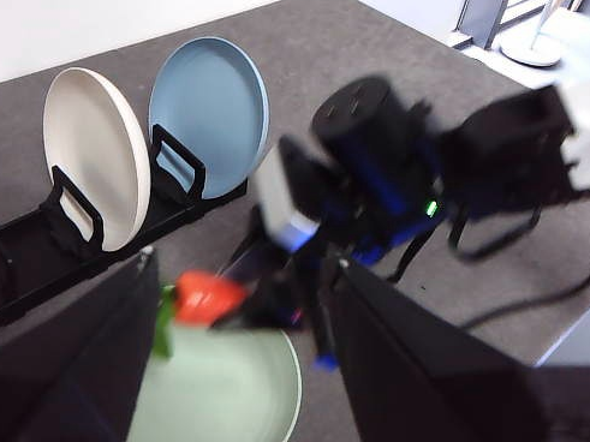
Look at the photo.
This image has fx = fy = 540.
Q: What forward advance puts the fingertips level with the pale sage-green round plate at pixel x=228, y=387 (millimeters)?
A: 289
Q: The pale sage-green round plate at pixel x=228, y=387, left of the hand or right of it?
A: left
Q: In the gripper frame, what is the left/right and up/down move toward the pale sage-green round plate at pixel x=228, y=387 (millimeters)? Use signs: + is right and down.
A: [-12, 313]
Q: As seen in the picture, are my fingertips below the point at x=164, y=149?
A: yes
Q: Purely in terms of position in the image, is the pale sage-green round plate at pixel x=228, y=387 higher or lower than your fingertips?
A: lower
